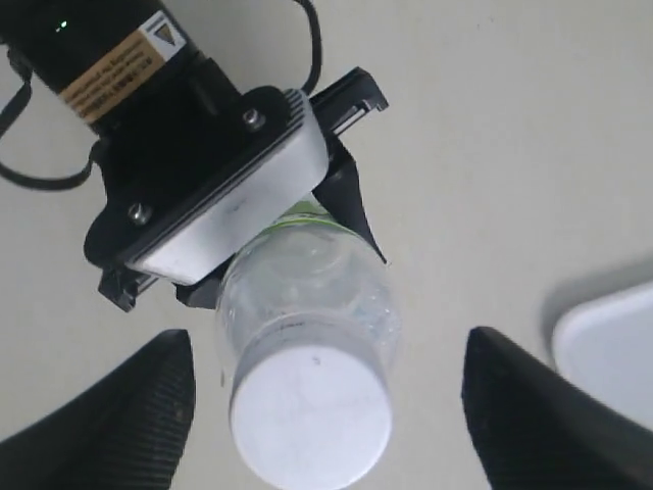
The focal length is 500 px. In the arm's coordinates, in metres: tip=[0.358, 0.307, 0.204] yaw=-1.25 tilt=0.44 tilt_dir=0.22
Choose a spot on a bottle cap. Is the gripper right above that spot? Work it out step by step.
Bottle cap: pixel (311, 413)
Going straight down, the gripper lands at: (331, 367)
Offset right in the picture ≈ -0.005 m
Offset up in the picture ≈ -0.010 m
Picture right, in the arm's axes = (cos(yaw), sin(yaw)) = (cos(-1.25), sin(-1.25)) = (0.315, -0.949)
Picture up, in the arm's axes = (-sin(yaw), cos(yaw)) = (0.949, 0.315)
Move = offset right × picture right + offset up × picture up = -0.005 × (0.315, -0.949) + (-0.010) × (0.949, 0.315) = (-0.011, 0.002) m
New position = tip + move = (0.358, 0.307) + (-0.011, 0.002) = (0.347, 0.309) m
Distance to move = √((-0.011)² + 0.002²) = 0.011 m
Lined up (within 0.02 m)? 0.011 < 0.02, so yes
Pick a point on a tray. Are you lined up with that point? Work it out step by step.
Tray: pixel (612, 338)
Going straight down, the gripper lands at: (331, 367)
Offset right in the picture ≈ 0.224 m
Offset up in the picture ≈ -0.022 m (measured in the arm's xy plane; from this camera angle, the point appears above the landing spot)
Picture right, in the arm's axes = (cos(yaw), sin(yaw)) = (cos(-1.25), sin(-1.25)) = (0.315, -0.949)
Picture up, in the arm's axes = (-sin(yaw), cos(yaw)) = (0.949, 0.315)
Move = offset right × picture right + offset up × picture up = 0.224 × (0.315, -0.949) + (-0.022) × (0.949, 0.315) = (0.050, -0.220) m
New position = tip + move = (0.358, 0.307) + (0.050, -0.220) = (0.408, 0.087) m
Distance to move = √(0.050² + (-0.220)²) = 0.226 m
Lined up (within 0.02 m)? 0.226 ≥ 0.02, so no
